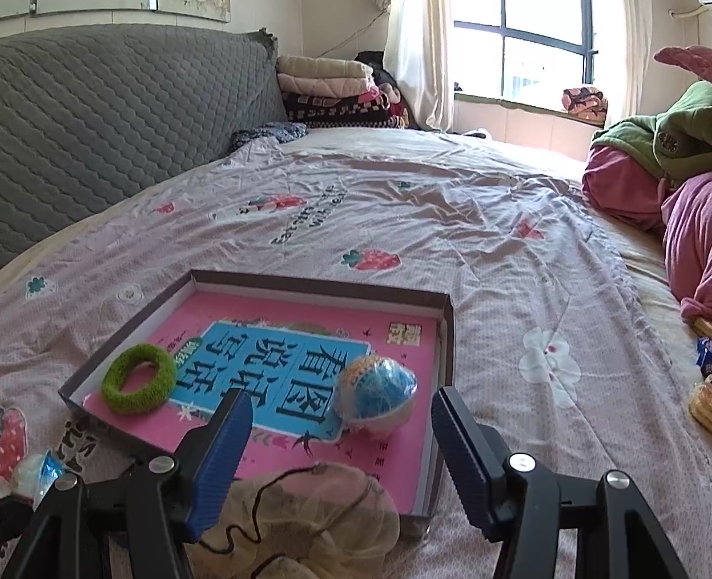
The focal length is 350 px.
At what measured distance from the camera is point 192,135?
106.6 cm

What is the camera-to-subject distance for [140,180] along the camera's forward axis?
2.839ft

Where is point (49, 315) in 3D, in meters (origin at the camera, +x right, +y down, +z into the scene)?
(-0.421, 0.031, 0.344)

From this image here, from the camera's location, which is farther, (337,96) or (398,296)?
(337,96)

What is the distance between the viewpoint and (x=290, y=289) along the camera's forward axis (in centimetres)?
37.6

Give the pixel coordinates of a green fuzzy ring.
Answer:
(140,379)

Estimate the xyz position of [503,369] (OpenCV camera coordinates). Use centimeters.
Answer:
(13.1, 6.9, 28.4)

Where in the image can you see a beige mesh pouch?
[302,526]

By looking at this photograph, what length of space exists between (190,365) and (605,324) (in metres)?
0.439

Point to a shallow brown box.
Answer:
(448, 326)

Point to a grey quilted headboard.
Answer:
[34, 132]

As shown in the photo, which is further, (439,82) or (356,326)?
(439,82)

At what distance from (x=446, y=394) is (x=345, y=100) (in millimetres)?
1918

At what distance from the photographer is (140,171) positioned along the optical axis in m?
0.859

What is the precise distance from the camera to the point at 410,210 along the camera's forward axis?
24.15 inches

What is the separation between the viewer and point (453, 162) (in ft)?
3.308

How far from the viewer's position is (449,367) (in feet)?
0.828

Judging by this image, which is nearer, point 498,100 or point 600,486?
point 600,486

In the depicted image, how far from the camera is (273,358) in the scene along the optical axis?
0.981 feet

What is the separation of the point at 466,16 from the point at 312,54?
5.155 feet

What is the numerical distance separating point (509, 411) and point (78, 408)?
34.3 cm

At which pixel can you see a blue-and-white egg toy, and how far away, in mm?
(377, 389), 198 mm
